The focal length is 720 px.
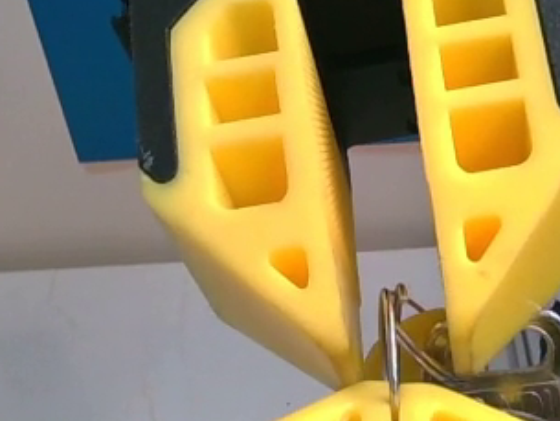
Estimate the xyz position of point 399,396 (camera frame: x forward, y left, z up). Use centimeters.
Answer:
(8.6, -1.4, -2.2)

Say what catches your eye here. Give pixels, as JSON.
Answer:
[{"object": "keys", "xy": [434, 333]}]

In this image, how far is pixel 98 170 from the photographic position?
0.890 m

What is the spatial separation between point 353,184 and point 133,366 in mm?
305

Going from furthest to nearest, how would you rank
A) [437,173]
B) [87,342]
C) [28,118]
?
[28,118] > [87,342] > [437,173]

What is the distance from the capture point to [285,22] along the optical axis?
0.359 feet

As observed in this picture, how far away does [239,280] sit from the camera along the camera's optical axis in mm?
100

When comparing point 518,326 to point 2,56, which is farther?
point 2,56

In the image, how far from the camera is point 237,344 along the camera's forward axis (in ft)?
2.494

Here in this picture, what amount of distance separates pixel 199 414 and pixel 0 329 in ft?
0.943

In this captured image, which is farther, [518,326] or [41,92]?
[41,92]

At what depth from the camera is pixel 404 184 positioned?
83.1 cm

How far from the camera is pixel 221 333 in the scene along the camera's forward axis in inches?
30.77

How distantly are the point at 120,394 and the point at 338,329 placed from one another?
26.72 inches

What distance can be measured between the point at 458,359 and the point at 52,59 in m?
0.798

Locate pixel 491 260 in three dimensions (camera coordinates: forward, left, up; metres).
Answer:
(0.091, -0.027, -0.006)

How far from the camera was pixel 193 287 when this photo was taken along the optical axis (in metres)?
0.854

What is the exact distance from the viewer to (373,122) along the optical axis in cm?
16.0
